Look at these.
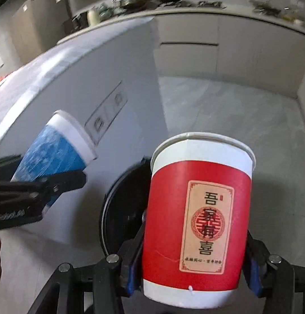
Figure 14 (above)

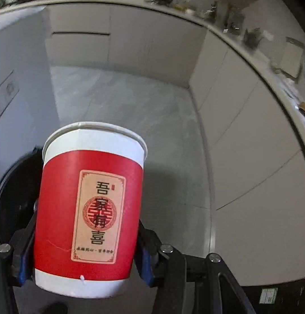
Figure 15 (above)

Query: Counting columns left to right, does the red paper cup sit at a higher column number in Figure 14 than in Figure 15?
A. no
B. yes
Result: B
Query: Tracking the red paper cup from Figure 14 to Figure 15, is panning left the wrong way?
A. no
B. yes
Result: A
